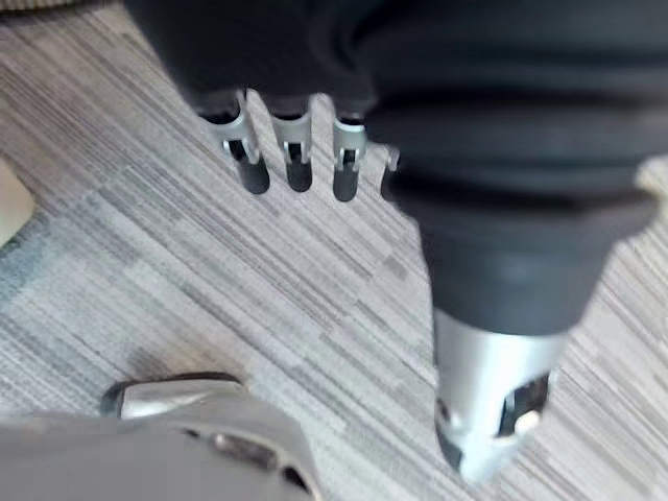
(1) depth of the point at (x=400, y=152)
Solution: 6.0 centimeters
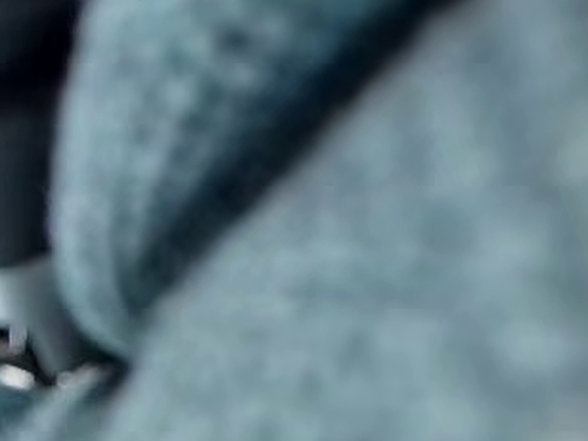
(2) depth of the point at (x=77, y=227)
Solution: 6.3 centimeters
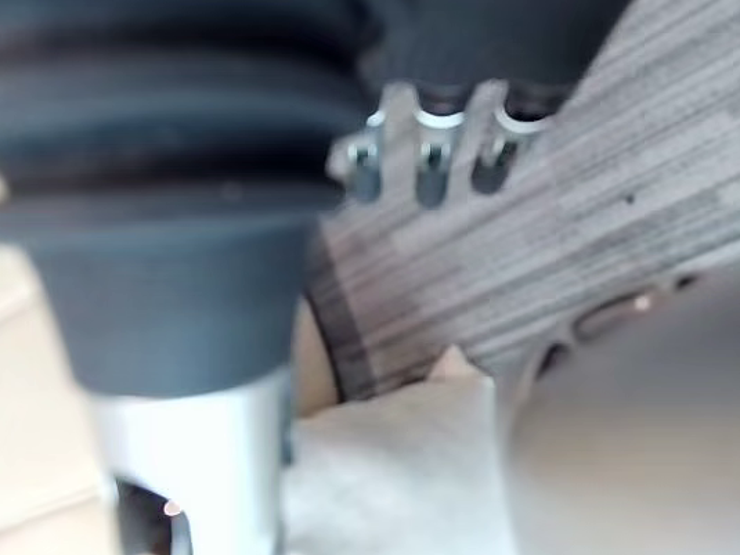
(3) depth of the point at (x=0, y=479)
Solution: 41.0 centimeters
